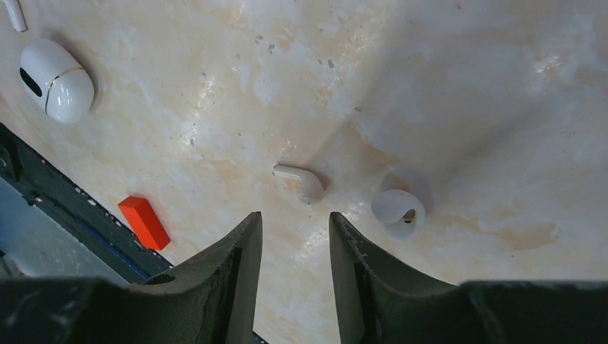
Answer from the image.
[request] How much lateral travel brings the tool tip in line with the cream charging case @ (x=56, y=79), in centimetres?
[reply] 14.5 centimetres to the left, more or less.
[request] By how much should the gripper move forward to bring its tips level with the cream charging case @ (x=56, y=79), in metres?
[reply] It's 0.083 metres.
